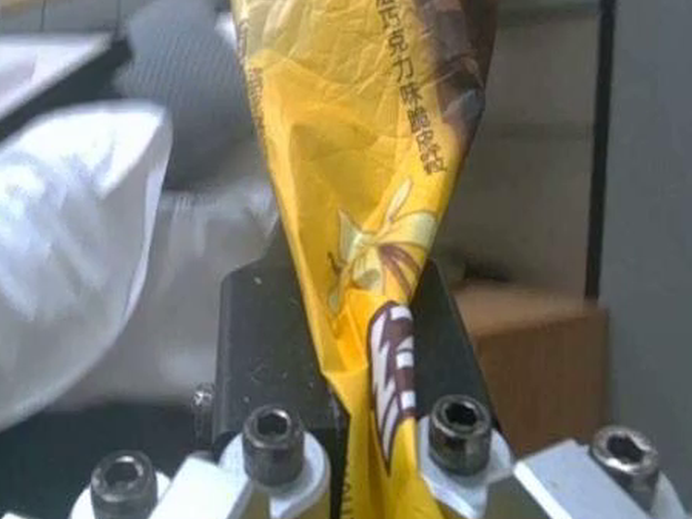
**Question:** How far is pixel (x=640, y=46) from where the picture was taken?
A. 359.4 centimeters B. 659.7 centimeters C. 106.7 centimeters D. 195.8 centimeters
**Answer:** C

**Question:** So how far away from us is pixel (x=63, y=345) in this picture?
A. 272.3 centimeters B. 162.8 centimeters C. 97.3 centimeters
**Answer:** C

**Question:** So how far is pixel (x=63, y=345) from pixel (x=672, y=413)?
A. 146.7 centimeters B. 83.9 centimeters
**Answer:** B

